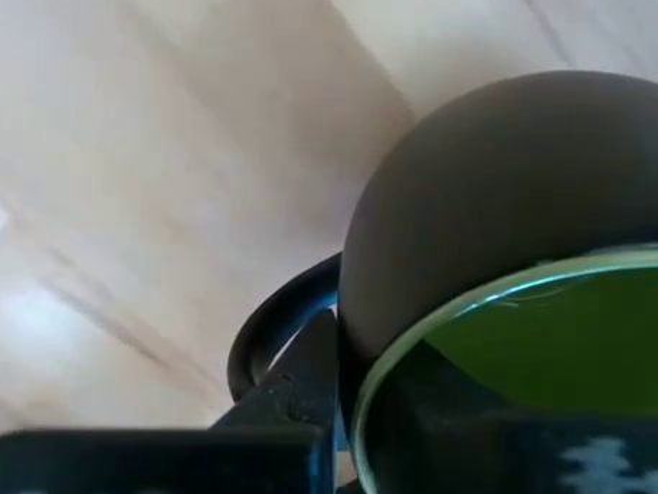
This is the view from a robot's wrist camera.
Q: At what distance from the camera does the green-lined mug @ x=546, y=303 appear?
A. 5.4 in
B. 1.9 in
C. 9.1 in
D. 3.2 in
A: A
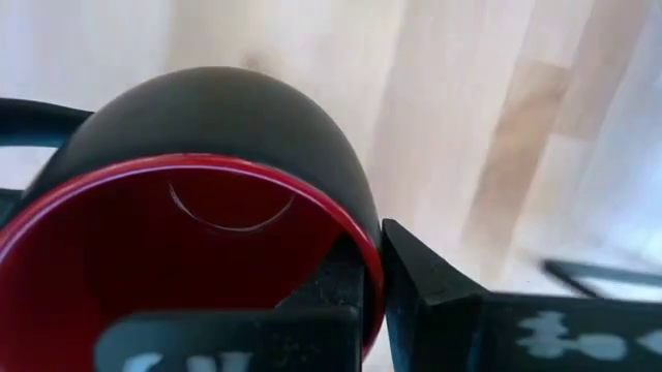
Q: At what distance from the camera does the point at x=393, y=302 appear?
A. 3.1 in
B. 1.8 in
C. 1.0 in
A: A
